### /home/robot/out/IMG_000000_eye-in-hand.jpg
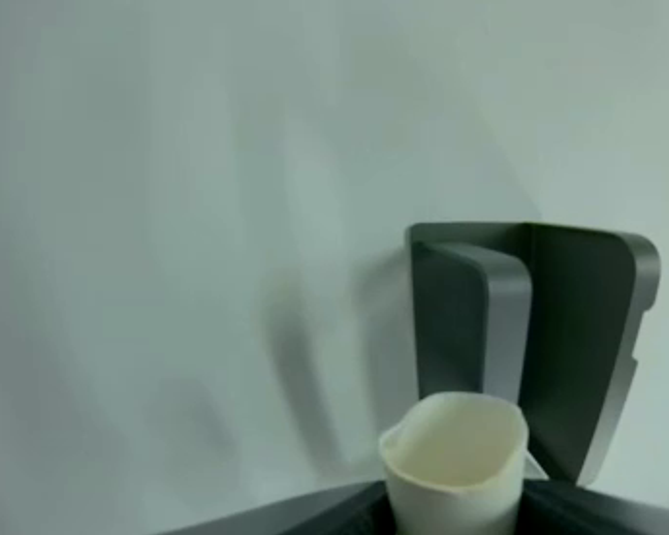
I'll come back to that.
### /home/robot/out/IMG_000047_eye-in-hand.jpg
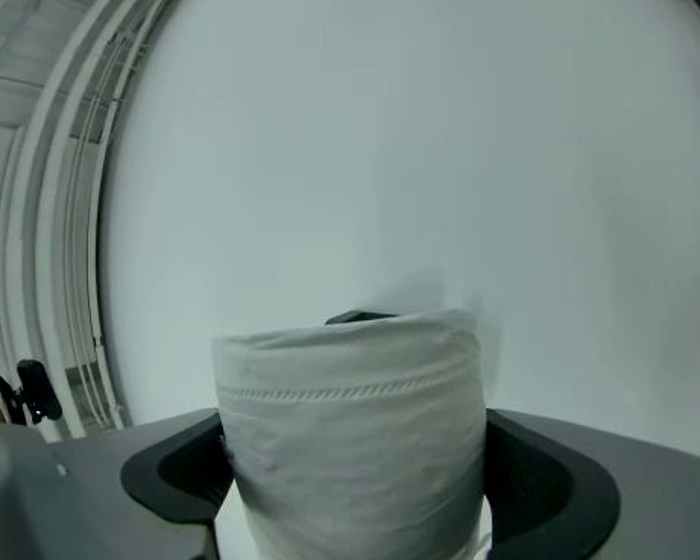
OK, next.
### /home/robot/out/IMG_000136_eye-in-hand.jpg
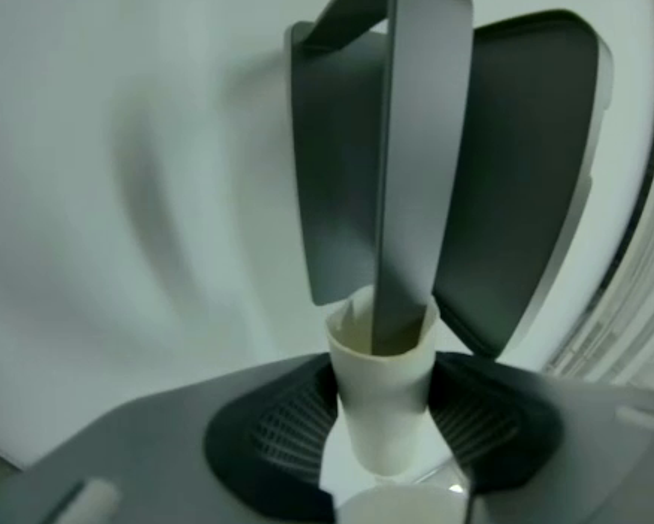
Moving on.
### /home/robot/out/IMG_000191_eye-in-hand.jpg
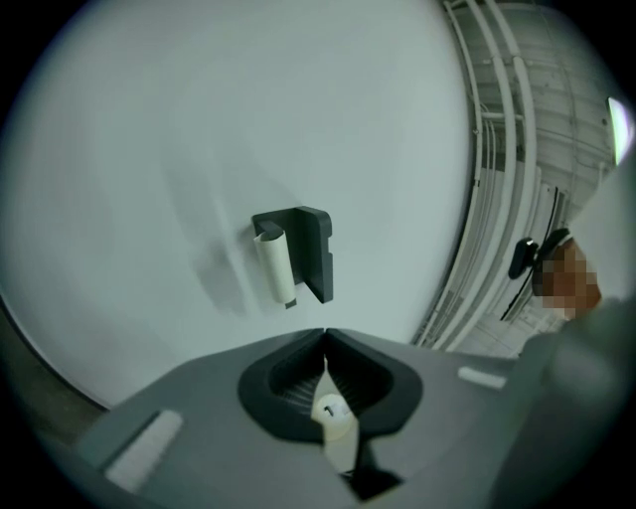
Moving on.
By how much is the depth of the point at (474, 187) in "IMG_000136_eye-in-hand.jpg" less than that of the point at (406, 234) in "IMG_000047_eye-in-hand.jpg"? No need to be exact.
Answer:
21 cm
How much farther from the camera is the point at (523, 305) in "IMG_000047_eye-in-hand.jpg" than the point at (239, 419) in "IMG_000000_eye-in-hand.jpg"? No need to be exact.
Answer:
6 cm
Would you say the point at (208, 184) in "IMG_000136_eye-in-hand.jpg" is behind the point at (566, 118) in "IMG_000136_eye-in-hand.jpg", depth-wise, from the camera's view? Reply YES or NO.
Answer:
YES
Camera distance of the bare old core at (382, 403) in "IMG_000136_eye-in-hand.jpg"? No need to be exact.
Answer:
8 cm
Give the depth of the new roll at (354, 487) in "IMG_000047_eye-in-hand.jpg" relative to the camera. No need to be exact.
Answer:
5 cm
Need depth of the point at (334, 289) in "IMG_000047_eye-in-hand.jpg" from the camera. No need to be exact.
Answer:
33 cm
